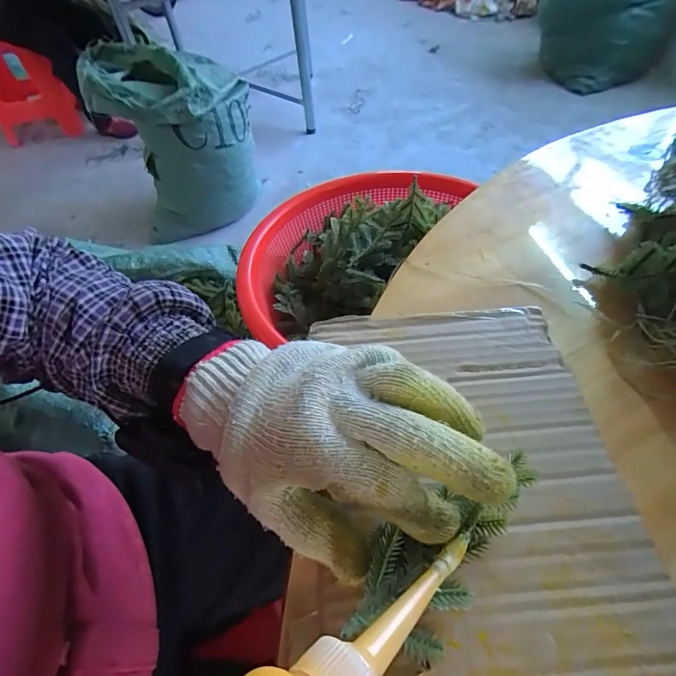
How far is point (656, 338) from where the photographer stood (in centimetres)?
28.0

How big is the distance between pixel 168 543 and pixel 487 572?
0.30m

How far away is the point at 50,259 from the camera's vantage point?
1.019ft

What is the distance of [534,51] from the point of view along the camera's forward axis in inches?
86.18

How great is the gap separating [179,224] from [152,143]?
302 millimetres

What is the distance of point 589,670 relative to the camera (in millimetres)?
177

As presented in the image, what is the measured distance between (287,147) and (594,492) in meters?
2.05

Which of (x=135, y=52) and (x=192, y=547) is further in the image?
(x=135, y=52)

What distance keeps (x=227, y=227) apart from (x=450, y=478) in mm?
1556

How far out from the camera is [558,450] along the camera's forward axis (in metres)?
0.24

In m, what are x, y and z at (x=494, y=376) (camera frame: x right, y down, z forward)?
(0.105, 0.026, 0.275)

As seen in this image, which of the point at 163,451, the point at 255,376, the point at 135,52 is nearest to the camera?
the point at 255,376

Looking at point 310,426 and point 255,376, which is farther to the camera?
point 255,376

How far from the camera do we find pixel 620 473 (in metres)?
0.23

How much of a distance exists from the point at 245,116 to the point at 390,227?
40.15 inches

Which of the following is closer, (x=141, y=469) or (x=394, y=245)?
(x=141, y=469)

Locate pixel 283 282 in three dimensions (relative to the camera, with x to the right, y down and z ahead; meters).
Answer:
(-0.080, -0.081, 0.613)

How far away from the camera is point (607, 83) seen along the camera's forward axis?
6.472ft

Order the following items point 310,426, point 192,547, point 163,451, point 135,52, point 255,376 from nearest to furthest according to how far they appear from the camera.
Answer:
point 310,426, point 255,376, point 163,451, point 192,547, point 135,52

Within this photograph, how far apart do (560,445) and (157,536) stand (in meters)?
0.35

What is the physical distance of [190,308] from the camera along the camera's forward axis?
30.0cm

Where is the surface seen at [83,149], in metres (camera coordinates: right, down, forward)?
(-1.200, -0.892, 1.989)

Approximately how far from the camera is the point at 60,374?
0.30 metres
